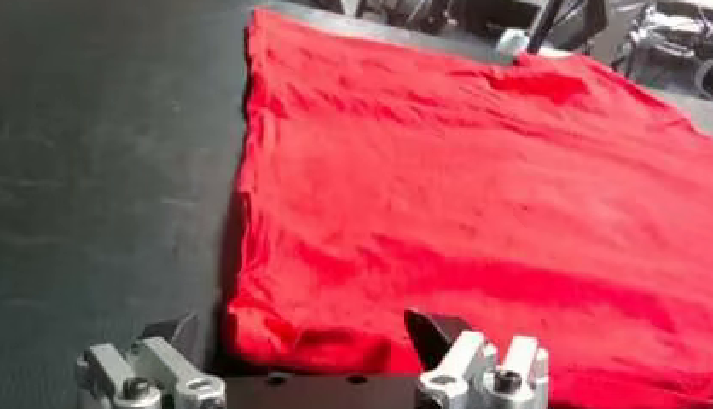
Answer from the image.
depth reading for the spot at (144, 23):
45.9 cm
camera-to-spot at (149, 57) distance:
41.2 cm
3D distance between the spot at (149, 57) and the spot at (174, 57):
2.1 cm
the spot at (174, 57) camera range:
42.5 cm
